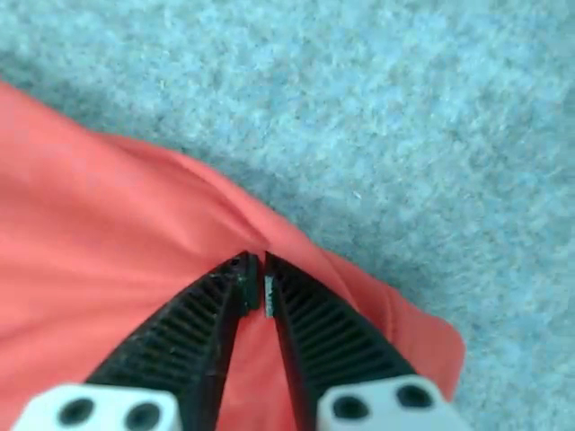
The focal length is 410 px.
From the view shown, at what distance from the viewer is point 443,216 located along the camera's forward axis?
0.12 m

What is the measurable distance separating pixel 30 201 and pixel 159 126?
3.9cm

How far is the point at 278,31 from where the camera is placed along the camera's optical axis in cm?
10.1

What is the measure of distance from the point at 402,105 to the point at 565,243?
0.07 meters

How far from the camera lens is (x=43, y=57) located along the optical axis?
0.10 meters

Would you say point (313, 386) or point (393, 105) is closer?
point (313, 386)

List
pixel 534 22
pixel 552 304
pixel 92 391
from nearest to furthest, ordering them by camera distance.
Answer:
1. pixel 92 391
2. pixel 534 22
3. pixel 552 304

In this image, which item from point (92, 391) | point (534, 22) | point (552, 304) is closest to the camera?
point (92, 391)

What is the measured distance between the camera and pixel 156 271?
115 mm

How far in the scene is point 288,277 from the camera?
11.3 centimetres

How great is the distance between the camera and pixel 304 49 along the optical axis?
0.10 meters

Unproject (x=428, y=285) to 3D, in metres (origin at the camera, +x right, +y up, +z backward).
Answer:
(0.045, -0.023, -0.125)

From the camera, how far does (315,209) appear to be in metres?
0.12

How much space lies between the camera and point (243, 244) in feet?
0.38

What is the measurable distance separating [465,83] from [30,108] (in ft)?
0.36

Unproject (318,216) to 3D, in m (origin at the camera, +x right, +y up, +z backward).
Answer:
(0.010, -0.002, -0.117)

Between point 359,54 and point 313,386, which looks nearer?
point 313,386

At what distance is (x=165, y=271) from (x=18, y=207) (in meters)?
0.04

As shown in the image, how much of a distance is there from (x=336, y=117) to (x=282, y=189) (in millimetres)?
24

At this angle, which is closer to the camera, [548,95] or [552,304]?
[548,95]

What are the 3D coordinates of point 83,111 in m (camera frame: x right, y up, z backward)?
(-0.051, 0.025, -0.106)

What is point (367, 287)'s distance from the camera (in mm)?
118

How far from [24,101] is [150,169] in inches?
1.34
